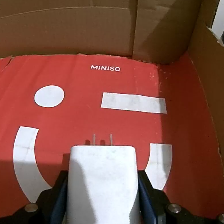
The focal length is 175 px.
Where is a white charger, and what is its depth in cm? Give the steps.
Location: (103, 189)
Edges: (67, 190), (137, 190)
Size in the image = 137 - 67 = 70 px
Actual size ≈ 4.1 cm
Depth = focal length * actual size / size in the image = 175 * 4.1 / 70 = 10.2 cm
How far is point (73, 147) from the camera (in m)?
0.11
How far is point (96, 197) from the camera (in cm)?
9.6
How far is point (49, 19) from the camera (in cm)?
17.6
